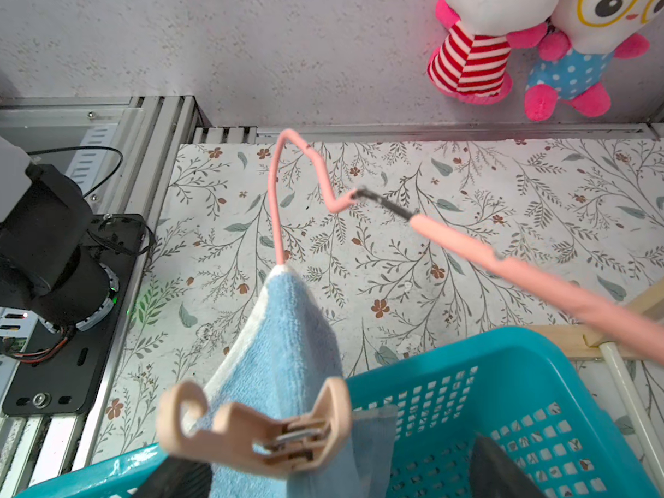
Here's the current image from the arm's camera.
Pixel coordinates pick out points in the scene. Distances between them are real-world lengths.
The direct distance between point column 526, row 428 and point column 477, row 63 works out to 36.2 centimeters.
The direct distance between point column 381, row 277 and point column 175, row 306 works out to 21.4 centimeters.
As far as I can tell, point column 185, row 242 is 41.6 centimeters from the camera.
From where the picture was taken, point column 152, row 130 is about 52.1 centimeters away.
